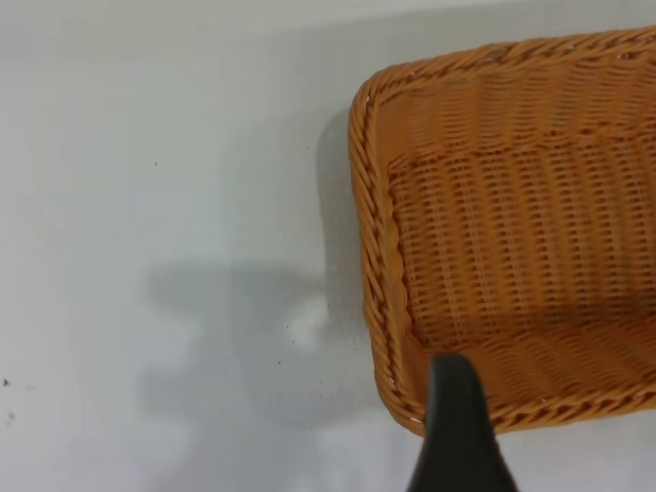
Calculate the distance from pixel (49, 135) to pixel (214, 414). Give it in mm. About 205 mm
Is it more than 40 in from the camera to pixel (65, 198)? No
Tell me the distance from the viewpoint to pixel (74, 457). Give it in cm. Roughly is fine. About 40 cm
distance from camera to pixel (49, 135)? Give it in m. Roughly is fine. About 0.42 m
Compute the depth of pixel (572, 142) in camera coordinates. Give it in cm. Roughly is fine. About 44 cm
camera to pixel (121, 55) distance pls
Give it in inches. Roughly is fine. About 17 in
